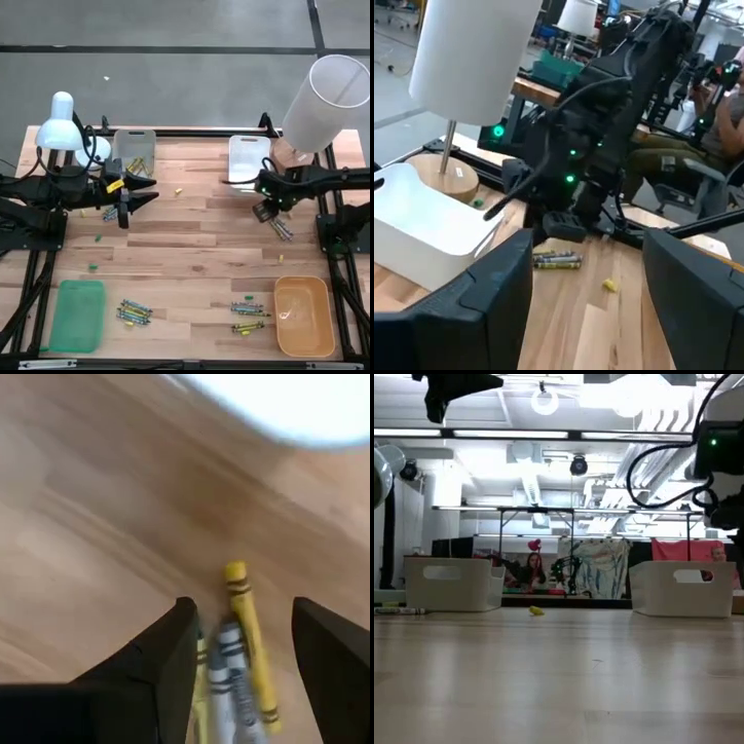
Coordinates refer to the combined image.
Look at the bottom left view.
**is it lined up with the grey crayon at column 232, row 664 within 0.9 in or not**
No.

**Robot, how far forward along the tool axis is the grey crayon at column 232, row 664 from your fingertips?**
About 2.9 cm.

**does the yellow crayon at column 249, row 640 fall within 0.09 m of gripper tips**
Yes.

